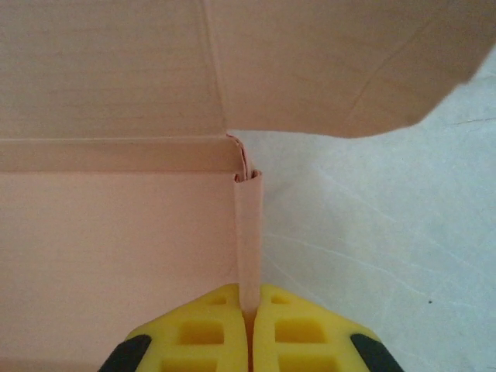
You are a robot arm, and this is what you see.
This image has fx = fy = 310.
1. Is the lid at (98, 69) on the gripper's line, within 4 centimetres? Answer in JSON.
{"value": false}
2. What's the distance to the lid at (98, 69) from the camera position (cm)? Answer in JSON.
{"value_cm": 11.2}
